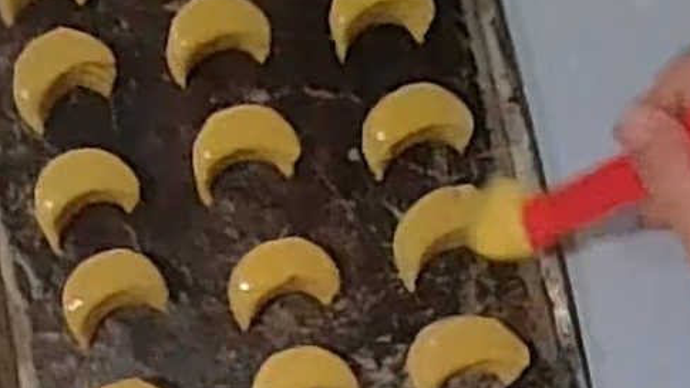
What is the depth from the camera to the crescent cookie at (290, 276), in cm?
61.7
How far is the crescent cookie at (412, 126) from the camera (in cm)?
62.7
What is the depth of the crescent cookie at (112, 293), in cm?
61.8
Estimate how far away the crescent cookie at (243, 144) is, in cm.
63.1
